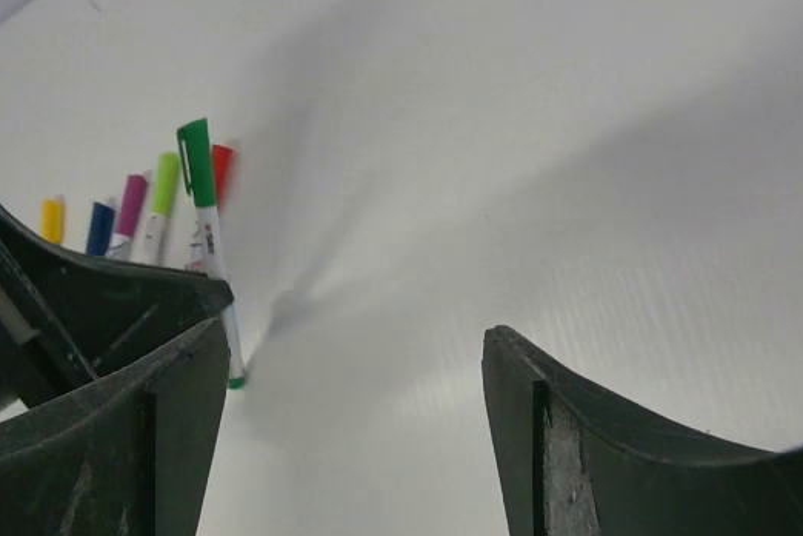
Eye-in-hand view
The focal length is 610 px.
### sideways move needed to align with the green cap @ [168, 171], in centimetres? Answer in a sentence.
Relative to the jaws, the side-to-side position of the green cap @ [168, 171] is 13cm left.

### How far should the end effector advance along its axis to be level with the green cap @ [168, 171], in centimetres? Answer in a sentence.
The fingertips would draw level with the green cap @ [168, 171] after a forward move of 21cm.

